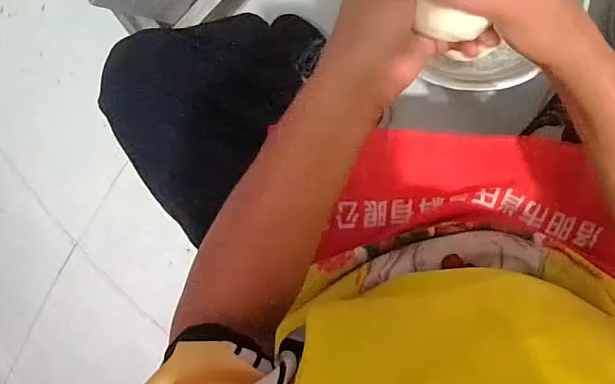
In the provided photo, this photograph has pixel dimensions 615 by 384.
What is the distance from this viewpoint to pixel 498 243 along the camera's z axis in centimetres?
38.1

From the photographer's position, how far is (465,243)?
39.3 cm

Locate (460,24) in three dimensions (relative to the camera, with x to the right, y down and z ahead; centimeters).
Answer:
(8.6, -9.5, 25.2)

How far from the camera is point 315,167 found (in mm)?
294

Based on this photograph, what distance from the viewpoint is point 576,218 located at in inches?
17.28

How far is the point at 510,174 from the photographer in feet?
1.557

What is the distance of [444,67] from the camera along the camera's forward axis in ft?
2.502

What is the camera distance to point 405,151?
0.496 m

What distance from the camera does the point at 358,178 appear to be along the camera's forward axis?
48.6 cm

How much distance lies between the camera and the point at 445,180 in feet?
1.586
